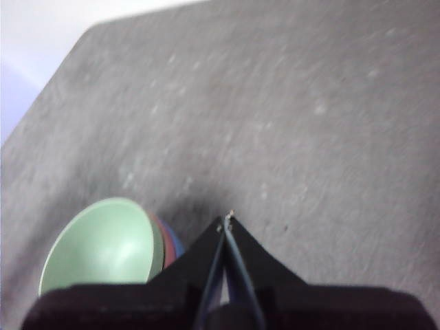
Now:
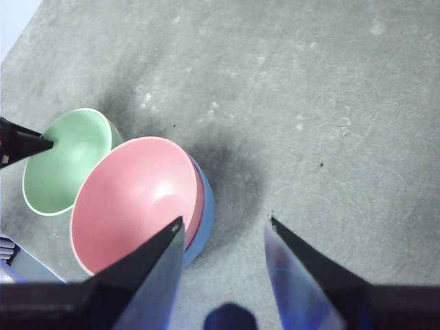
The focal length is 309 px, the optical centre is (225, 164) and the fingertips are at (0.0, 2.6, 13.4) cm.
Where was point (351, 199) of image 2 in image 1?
[315, 258]
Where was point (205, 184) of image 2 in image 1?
[177, 248]
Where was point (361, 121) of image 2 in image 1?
[316, 186]
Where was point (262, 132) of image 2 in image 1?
[233, 202]
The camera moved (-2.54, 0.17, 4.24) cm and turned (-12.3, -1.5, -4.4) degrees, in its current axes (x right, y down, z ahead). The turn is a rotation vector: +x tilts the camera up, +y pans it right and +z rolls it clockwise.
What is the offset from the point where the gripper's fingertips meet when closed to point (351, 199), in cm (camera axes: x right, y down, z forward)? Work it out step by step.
Same point in image 1: (315, 258)
Lens distortion: small
Without the rotation = (315, 258) rotated by (12.3, 1.5, 4.4) degrees = (315, 196)
Disparity in x = 315 - 351 = -36 px
Pixels from centre = 315 - 225 = 90 px
Depth = (focal length * move right - pixels from centre * move ahead) / disparity = (309 * (-2.54) - 90 * 4.24) / (-36) = (-784.86 - 381.6) / (-36) = -1166.46 / (-36) = 32.4 cm
Right of the camera = (x - centre x) * depth / focal length = (351 - 225) * 32.4 / 309 = 13.2 cm
Down from the camera = (y - centre y) * depth / focal length = (199 - 164) * 32.4 / 309 = 3.7 cm
Offset = (right, down, depth) - fingertips = (13.2, 3.7, 32.4) - (0.0, 2.6, 13.4) = (13.2, 1.1, 19.0) cm
Between the fingers? no
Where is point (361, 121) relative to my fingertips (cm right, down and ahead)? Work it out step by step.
Same point in image 1: (316, 186)
Lens distortion: small
Without the rotation = (316, 186) rotated by (12.3, 1.5, 4.4) degrees = (326, 127)
Disparity in x = 326 - 361 = -35 px
Pixels from centre = 326 - 225 = 101 px
Depth = (focal length * move right - pixels from centre * move ahead) / disparity = (309 * (-2.54) - 101 * 4.24) / (-35) = (-784.86 - 428.24) / (-35) = -1213.1 / (-35) = 34.7 cm
Right of the camera = (x - centre x) * depth / focal length = (361 - 225) * 34.7 / 309 = 15.3 cm
Down from the camera = (y - centre y) * depth / focal length = (121 - 164) * 34.7 / 309 = -4.8 cm
Offset = (right, down, depth) - fingertips = (15.3, -4.8, 34.7) - (0.0, 2.6, 13.4) = (15.3, -7.4, 21.3) cm
Between the fingers? no
